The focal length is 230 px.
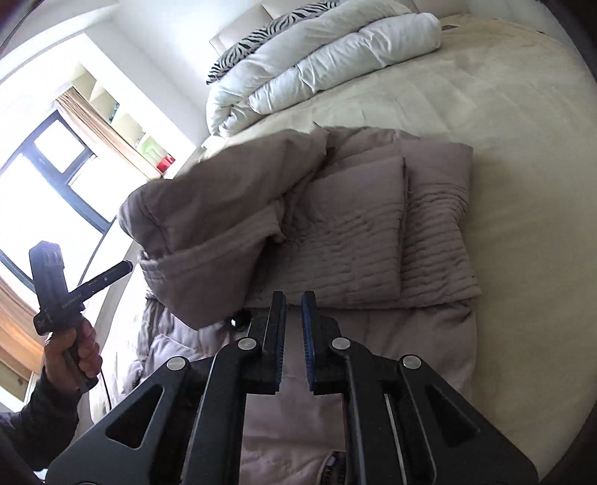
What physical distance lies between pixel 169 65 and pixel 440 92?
215.6 centimetres

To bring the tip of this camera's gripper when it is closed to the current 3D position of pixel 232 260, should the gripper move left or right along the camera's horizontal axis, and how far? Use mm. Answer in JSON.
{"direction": "left", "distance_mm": 45}

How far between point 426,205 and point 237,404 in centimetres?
16.7

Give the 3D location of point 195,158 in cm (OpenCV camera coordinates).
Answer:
(-77.1, -66.3, 167.1)

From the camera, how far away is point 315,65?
0.546m

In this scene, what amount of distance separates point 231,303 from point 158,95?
206.8cm

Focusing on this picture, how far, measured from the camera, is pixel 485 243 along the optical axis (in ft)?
0.475

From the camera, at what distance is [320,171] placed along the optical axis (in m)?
0.230

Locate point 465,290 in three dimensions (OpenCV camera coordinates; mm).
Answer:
(113, 32, 118)

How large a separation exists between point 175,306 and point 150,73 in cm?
223.1

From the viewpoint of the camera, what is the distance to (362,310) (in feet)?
0.537

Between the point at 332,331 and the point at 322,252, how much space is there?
89mm

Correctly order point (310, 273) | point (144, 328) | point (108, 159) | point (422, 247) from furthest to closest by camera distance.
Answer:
point (108, 159)
point (144, 328)
point (310, 273)
point (422, 247)

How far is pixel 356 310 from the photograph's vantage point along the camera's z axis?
6.54 inches

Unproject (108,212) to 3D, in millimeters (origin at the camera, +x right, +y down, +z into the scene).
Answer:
(-1859, -289, 1807)

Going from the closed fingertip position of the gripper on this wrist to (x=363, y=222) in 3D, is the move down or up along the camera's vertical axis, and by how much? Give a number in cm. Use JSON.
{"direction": "up", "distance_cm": 5.0}

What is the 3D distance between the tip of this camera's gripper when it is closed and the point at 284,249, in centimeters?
7.4

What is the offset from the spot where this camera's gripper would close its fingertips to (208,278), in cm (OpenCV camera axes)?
(-6.5, -0.8, 4.0)

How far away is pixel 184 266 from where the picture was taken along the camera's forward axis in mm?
158

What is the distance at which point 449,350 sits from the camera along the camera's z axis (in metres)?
0.116

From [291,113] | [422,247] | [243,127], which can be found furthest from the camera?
[243,127]

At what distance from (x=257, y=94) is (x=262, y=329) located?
0.826 m

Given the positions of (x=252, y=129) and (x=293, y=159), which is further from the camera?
(x=252, y=129)

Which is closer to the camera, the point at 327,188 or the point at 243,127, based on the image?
the point at 327,188

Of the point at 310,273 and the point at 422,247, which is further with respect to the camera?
the point at 310,273

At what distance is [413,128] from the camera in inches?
11.21

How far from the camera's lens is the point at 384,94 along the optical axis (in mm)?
398
